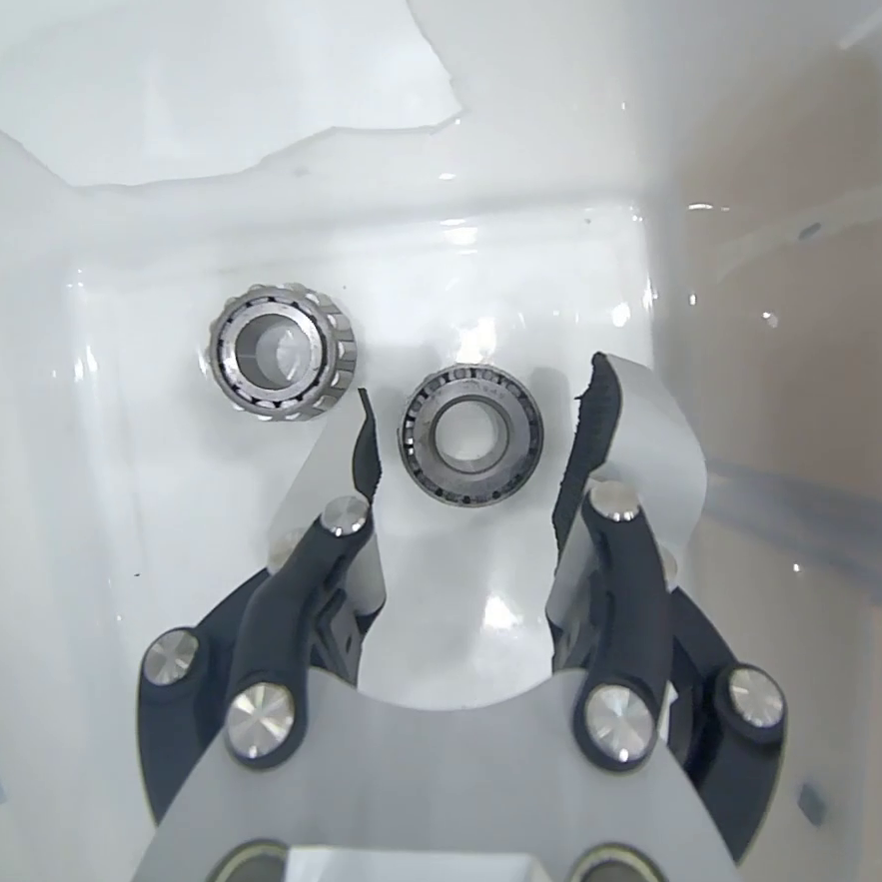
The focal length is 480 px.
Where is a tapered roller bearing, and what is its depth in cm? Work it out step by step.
Location: (468, 434)
Edge pixels: (451, 504), (493, 366)
Size in pixels = √((493 - 451)² + (504 - 366)²) = 144 px
Physical size ≈ 3.8 cm
Distance from the camera = focal length × physical size / size in pixels = 480 × 3.8 / 144 = 12.7 cm
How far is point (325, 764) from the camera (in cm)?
5.3
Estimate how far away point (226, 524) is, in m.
0.139
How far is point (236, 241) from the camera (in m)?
0.131
